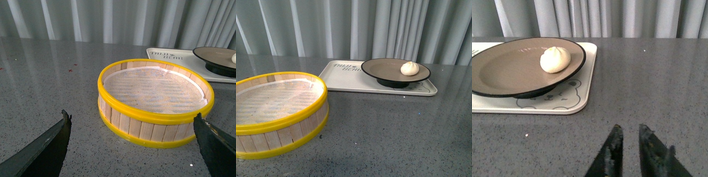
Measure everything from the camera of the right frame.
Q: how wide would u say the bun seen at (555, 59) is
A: 6.1 cm.
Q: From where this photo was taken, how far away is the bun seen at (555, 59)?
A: 40.7 cm.
